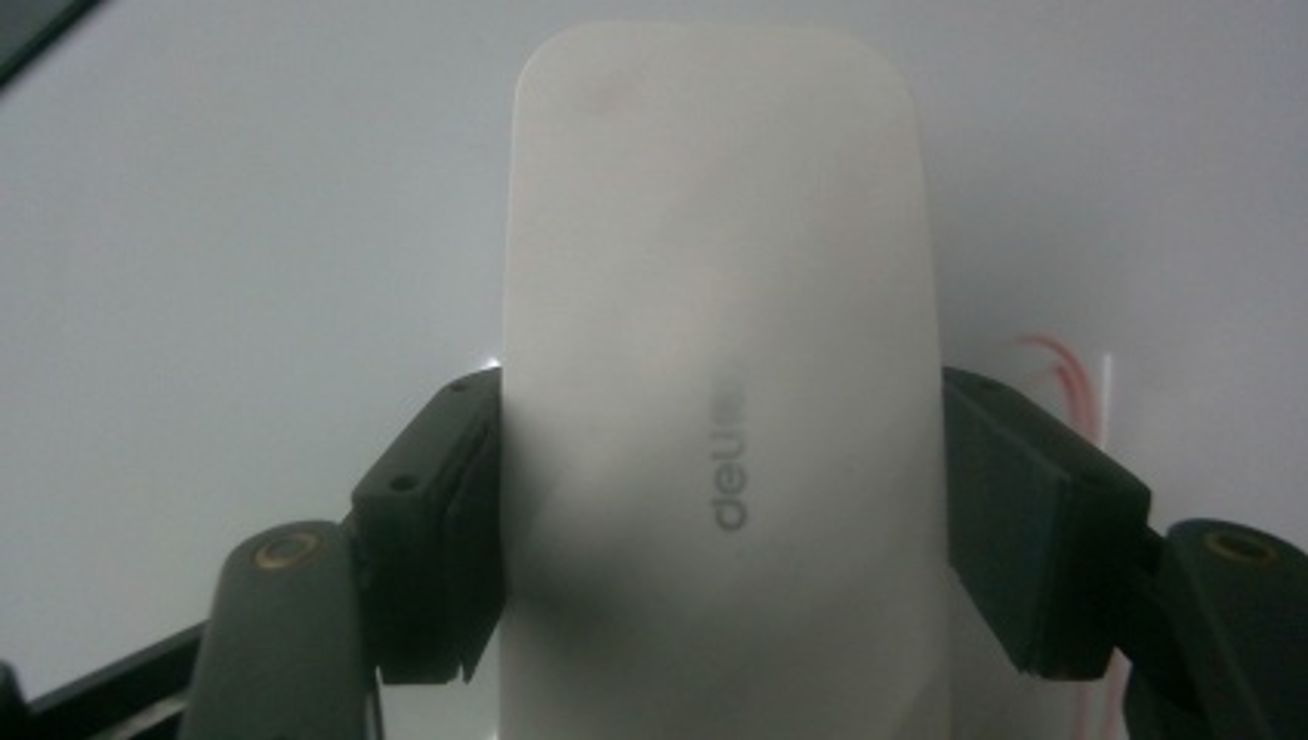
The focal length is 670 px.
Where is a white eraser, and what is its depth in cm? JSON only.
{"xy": [723, 470], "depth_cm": 8.9}
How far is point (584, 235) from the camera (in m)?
0.094
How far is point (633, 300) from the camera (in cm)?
9.2
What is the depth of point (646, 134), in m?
0.097
